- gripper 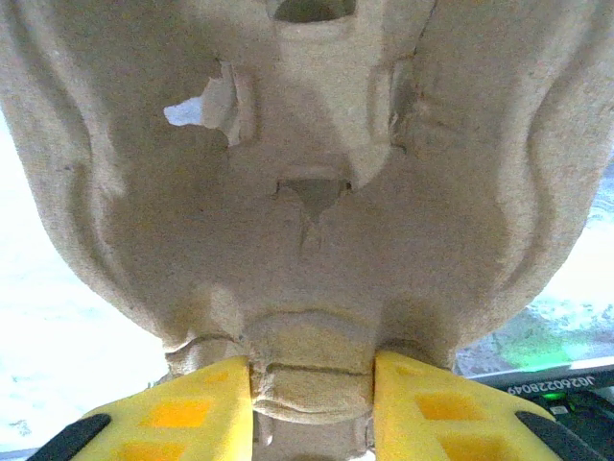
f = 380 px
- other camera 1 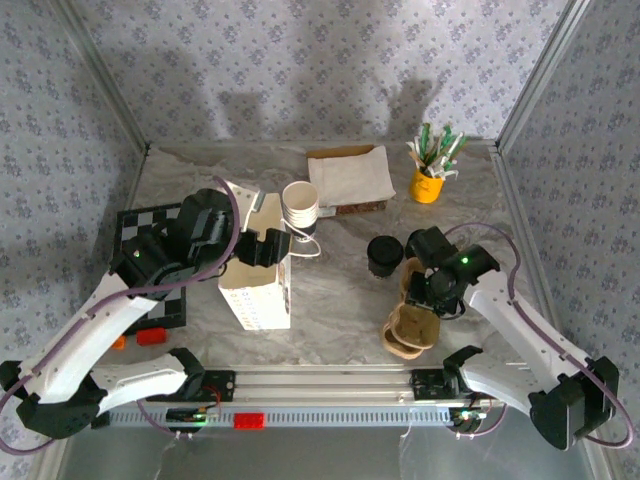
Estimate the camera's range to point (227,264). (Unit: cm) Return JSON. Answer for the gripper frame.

{"result_cm": 9.6}

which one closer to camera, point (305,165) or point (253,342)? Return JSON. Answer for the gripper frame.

{"result": "point (253,342)"}

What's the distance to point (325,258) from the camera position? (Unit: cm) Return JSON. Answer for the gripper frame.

{"result_cm": 9.6}

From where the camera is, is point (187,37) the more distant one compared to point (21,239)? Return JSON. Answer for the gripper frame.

{"result": false}

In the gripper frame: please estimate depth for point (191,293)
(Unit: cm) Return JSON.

{"result_cm": 9.2}

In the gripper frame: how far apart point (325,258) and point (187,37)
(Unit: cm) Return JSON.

{"result_cm": 6.3}

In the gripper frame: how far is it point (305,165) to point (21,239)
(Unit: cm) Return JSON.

{"result_cm": 21.0}

